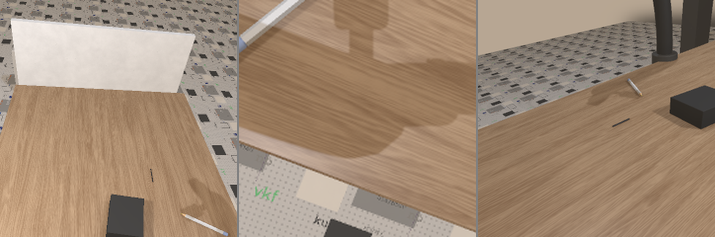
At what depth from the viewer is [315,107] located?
0.375m

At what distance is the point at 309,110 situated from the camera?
1.230ft

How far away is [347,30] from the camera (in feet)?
1.226

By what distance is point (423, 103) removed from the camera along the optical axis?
0.383 m
